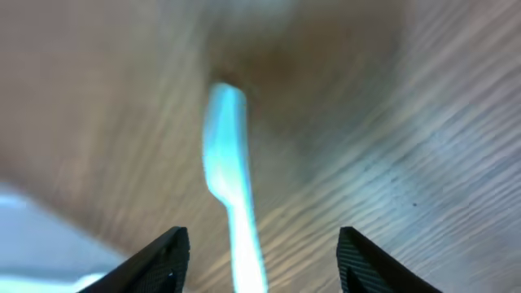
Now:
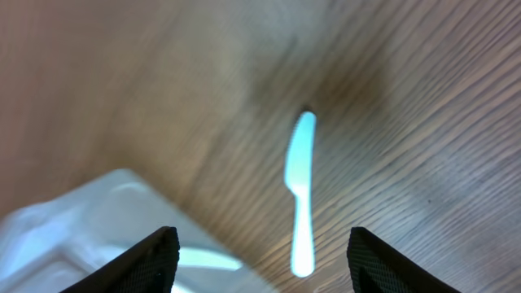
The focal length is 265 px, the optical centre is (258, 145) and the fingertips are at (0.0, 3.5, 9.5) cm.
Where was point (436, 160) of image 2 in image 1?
[426, 150]
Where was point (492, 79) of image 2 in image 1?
out of view
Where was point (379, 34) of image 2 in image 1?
out of view
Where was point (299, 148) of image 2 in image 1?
[226, 141]
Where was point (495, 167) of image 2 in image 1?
[509, 157]
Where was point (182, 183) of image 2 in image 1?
[73, 195]
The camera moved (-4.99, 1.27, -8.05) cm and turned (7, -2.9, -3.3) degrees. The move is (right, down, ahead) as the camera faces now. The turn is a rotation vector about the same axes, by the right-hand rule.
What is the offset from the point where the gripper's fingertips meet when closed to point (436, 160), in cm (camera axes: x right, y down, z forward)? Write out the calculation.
Same point in image 1: (426, 150)
Lens distortion: small
Corrected for the turn = (426, 150) rotated by (-7, 2.9, 3.3) degrees = (446, 194)
Shift in y = 194 − 160 = 34 px
Pixels from centre = 194 − 145 = 49 px
Depth = (focal length × move down − pixels from centre × move ahead) / shift = (265 × 1.27 − 49 × (-8.05)) / 34 = (336.55 − (-394.45)) / 34 = 731 / 34 = 21.5 cm
Right of the camera ≈ 14.7 cm
Down from the camera ≈ 1.3 cm
From the fingertips = (right, down, depth) − fingertips = (14.7, 1.3, 21.5) − (0.0, 3.5, 9.5) = (14.7, -2.2, 12.0) cm
Between the fingers? no
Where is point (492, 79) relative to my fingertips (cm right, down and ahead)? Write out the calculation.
Same point in image 1: out of view, so can't triangulate
Estimated depth ≈ 19.5 cm
Right of the camera ≈ 17.4 cm
Down from the camera ≈ -4.9 cm
From the fingertips = (right, down, depth) − fingertips = (17.4, -4.9, 19.5) − (0.0, 3.5, 9.5) = (17.4, -8.4, 10.0) cm
Between the fingers? no
